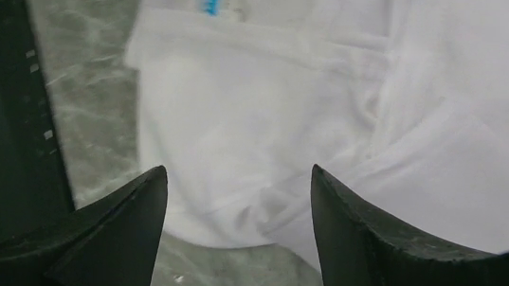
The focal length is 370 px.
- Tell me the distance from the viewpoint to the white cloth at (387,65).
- 20.5 cm
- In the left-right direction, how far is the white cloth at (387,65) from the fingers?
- Right: 8.0 cm
